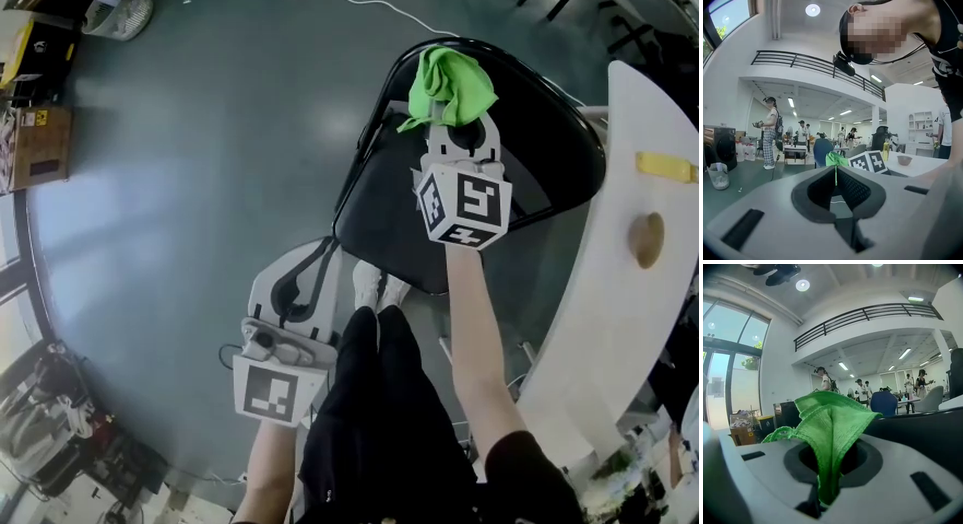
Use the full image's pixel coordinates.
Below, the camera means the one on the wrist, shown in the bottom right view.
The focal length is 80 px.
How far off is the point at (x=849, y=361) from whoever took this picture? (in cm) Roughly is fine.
382cm.
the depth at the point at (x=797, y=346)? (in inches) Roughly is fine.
114in.
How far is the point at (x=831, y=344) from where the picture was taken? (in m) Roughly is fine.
2.04m.
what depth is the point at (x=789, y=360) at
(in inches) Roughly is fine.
107in.
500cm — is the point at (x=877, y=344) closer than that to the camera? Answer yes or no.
Yes.
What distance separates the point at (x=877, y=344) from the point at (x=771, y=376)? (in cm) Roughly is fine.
395cm.
